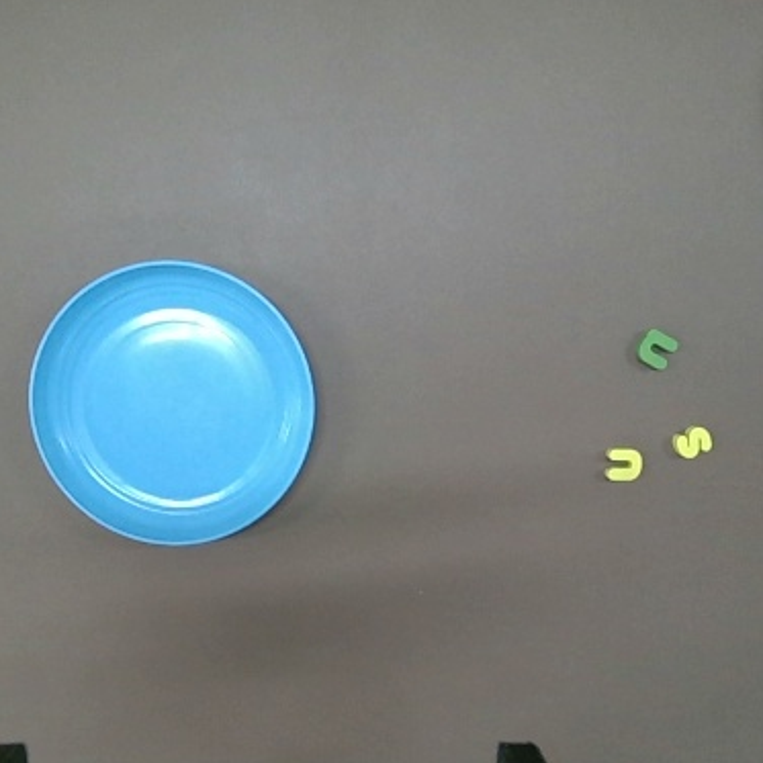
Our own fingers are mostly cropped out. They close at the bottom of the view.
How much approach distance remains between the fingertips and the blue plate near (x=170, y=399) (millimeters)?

409 millimeters.

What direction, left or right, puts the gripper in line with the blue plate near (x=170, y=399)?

Left.

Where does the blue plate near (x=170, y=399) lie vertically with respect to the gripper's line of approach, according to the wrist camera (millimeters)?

70 millimeters up.

